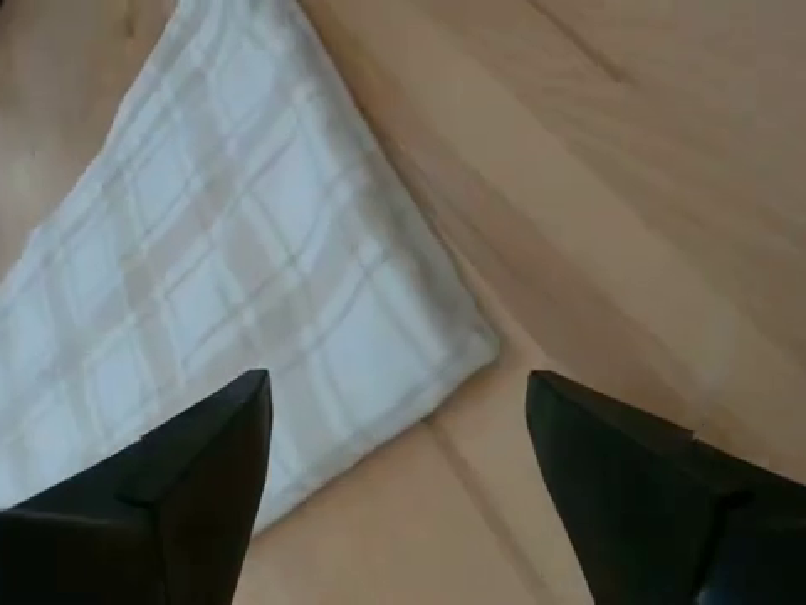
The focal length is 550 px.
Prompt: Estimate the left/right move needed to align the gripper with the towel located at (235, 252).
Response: 67 mm to the left.

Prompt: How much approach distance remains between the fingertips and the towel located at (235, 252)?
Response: About 149 mm along the axis.

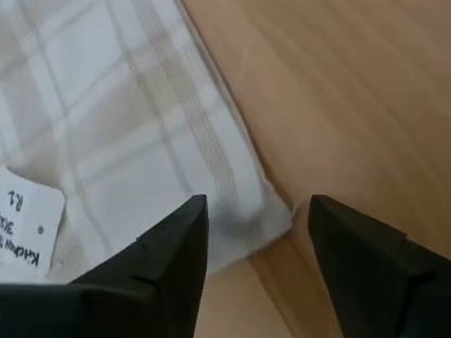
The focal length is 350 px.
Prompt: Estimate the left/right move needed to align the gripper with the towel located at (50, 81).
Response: 91 mm to the left.

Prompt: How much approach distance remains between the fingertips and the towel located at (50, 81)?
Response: About 64 mm along the axis.

